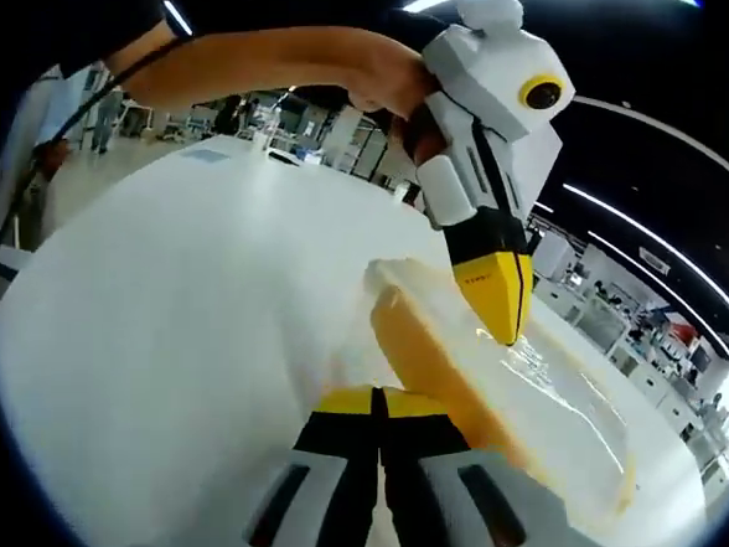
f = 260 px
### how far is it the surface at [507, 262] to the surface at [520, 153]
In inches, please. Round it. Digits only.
129

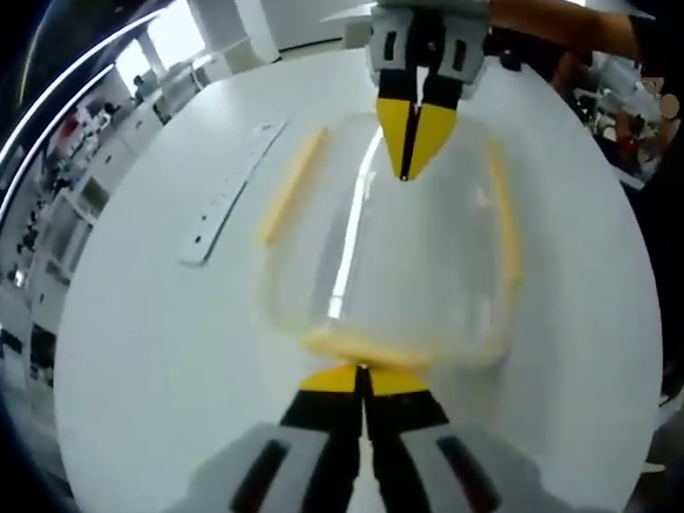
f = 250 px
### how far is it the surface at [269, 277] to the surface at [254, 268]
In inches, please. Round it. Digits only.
1

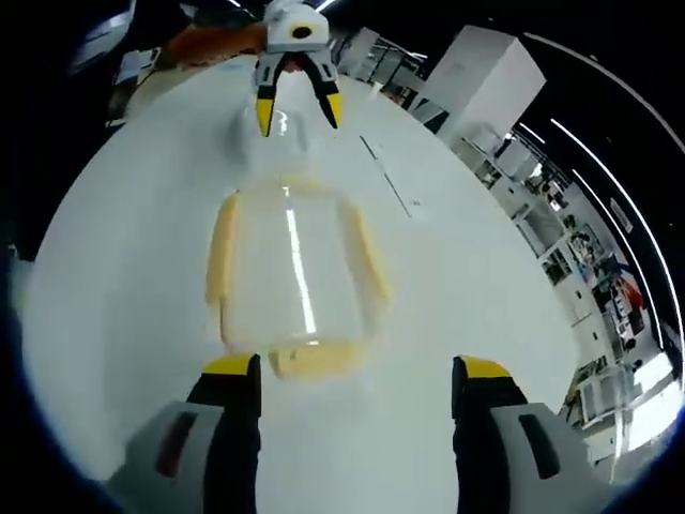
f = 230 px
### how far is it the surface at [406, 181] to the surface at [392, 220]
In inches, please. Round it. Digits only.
6

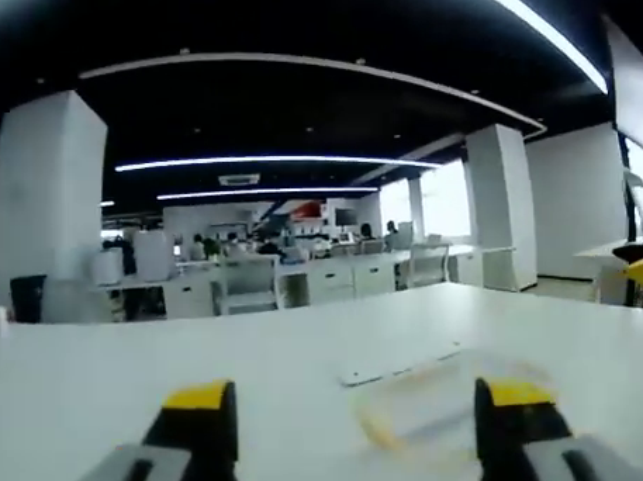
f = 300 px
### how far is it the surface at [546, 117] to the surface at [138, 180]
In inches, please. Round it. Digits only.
302

